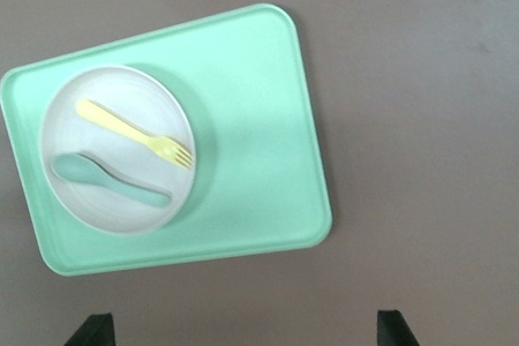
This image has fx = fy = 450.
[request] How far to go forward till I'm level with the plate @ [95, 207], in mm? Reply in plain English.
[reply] I'd say 373 millimetres.
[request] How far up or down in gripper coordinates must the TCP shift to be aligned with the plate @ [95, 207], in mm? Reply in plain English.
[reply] It's 45 millimetres down.
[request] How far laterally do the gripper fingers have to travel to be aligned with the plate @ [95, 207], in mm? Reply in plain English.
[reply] Estimate: 204 millimetres left.
